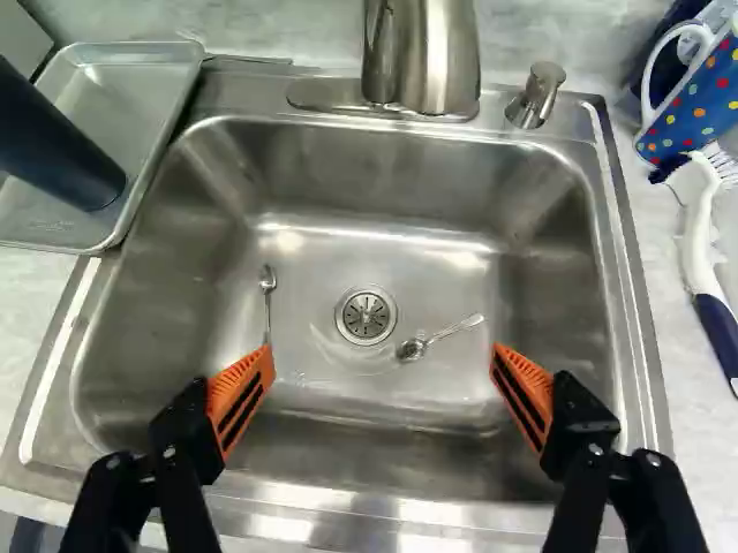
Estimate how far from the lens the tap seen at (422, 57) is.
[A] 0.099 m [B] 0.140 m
[B]
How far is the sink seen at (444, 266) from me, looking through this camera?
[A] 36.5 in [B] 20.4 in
[B]
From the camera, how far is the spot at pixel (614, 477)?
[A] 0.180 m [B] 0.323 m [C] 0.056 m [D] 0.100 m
[D]
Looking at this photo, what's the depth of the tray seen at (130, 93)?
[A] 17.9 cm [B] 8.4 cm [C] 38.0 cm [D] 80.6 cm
[C]
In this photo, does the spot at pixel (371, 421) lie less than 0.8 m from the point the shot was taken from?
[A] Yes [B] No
[A]
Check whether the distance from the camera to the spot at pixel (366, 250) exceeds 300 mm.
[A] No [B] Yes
[B]
